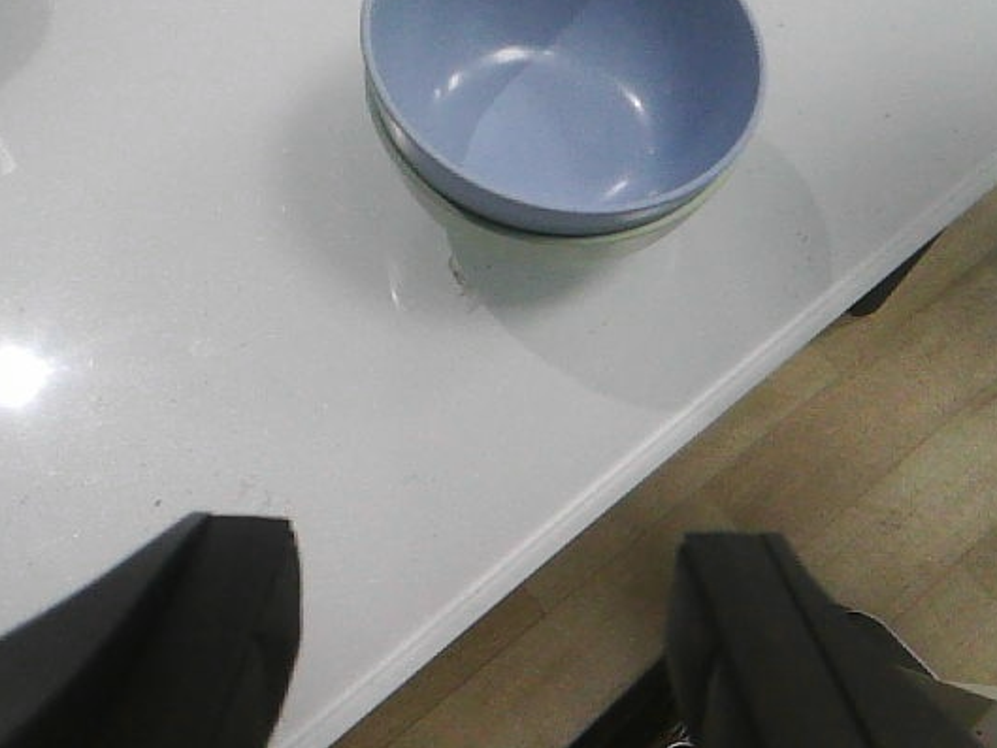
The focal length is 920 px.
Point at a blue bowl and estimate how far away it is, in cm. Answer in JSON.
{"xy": [562, 97], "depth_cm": 36.3}
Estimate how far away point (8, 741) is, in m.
0.07
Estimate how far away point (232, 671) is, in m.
0.09
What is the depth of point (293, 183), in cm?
36.2
